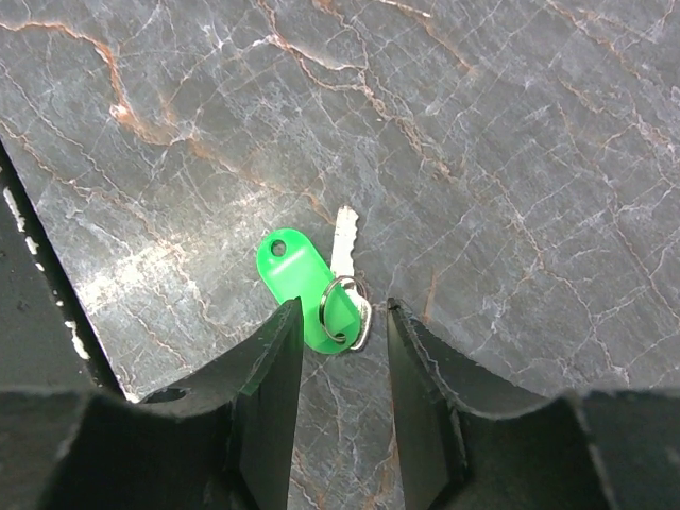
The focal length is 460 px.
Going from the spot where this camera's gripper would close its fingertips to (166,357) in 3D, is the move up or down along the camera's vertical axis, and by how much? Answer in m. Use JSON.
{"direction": "down", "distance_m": 0.019}

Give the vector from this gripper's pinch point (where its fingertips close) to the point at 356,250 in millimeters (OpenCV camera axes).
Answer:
(5, -19, 22)

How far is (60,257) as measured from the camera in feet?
0.546

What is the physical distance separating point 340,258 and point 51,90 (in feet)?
0.417

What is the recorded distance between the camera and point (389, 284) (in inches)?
6.68

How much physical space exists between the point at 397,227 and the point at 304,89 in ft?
0.215

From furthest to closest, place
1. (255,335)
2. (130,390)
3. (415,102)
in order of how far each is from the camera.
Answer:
(415,102)
(130,390)
(255,335)

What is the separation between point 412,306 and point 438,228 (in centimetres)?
3.1

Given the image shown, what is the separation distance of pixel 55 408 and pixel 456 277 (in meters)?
0.152

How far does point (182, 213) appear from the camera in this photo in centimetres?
17.0

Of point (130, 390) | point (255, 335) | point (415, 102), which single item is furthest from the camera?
point (415, 102)

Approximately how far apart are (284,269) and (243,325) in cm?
2.5

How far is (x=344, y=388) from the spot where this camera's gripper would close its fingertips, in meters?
0.033

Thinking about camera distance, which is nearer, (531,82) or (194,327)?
(194,327)

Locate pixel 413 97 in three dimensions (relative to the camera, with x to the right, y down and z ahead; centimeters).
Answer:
(2.9, -6.3, 18.1)

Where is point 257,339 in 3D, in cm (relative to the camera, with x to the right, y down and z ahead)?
(-1.9, 2.0, 10.9)

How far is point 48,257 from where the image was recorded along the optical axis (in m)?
0.167

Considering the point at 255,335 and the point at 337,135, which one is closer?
the point at 255,335

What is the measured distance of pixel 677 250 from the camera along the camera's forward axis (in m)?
0.177

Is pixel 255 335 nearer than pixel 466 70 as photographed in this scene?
Yes

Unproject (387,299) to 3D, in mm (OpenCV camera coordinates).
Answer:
(18, 16, 169)

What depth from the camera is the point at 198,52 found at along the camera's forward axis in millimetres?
180

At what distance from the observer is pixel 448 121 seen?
180 millimetres

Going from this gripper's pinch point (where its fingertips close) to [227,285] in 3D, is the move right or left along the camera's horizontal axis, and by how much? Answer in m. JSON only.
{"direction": "left", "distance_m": 0.042}

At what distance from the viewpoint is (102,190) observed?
0.170 meters

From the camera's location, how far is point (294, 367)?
125mm

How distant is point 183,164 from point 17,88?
0.228 ft
